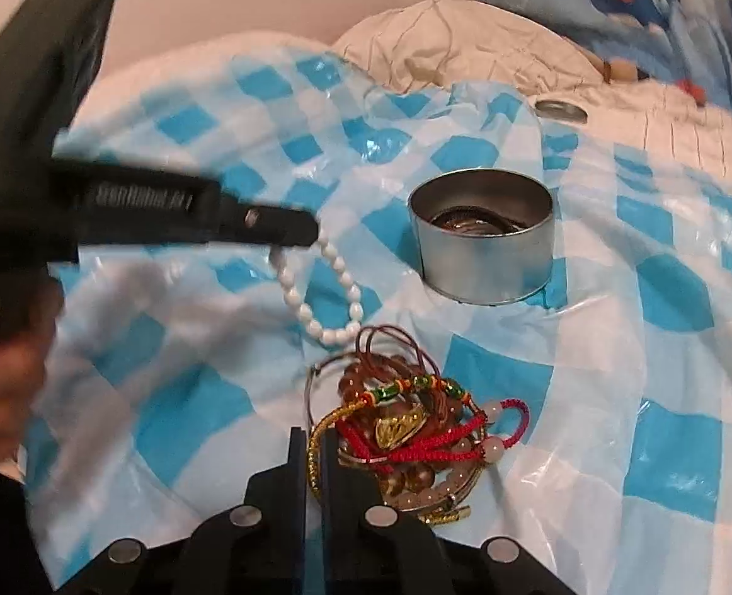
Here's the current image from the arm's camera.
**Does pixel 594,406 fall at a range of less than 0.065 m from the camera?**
nope

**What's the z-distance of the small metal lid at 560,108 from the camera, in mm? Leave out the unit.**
581

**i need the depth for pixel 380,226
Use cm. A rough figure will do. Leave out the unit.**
28

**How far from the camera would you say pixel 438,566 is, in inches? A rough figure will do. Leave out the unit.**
2

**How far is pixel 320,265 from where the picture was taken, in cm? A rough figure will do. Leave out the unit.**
24

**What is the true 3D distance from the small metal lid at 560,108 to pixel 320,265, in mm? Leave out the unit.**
615

